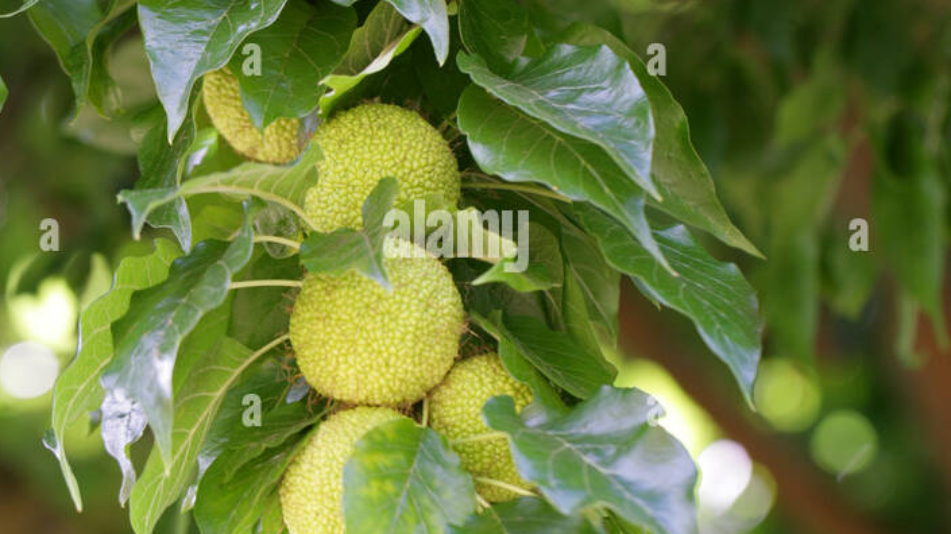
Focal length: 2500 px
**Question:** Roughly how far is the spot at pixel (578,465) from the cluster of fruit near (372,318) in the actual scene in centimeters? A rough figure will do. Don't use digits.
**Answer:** Four centimetres

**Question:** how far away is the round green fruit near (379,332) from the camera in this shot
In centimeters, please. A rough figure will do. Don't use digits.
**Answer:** Thirty-seven centimetres

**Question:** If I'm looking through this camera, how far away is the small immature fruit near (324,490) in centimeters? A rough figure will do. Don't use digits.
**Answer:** Thirty-seven centimetres

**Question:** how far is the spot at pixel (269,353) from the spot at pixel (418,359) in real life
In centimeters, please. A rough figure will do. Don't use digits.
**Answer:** Four centimetres

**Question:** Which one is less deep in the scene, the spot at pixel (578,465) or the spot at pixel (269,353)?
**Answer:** The spot at pixel (578,465)

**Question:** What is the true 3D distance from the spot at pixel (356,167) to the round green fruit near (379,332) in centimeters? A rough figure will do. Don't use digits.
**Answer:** Three centimetres

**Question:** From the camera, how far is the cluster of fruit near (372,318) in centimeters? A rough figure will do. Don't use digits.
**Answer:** Thirty-seven centimetres

